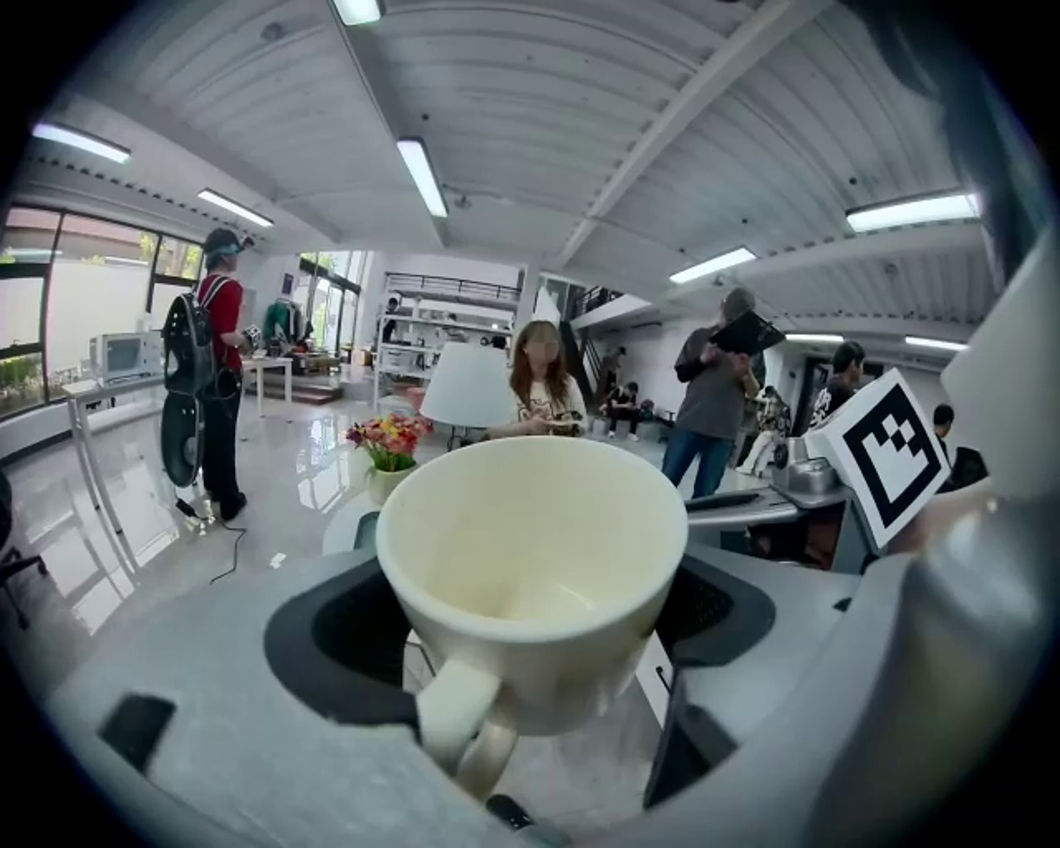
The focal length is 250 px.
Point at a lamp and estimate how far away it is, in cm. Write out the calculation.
Pixel: (469, 393)
Endpoints: (458, 344), (470, 428)
Size in pixels = √((470 - 458)² + (428 - 344)²) = 85 px
Actual size ≈ 17.6 cm
Distance = focal length · actual size / size in pixels = 250 · 17.6 / 85 = 51.8 cm
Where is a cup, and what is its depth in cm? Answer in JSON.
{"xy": [532, 555], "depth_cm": 10.3}
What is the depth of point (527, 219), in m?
2.63
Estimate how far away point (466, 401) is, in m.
0.49
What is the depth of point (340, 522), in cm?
39.5
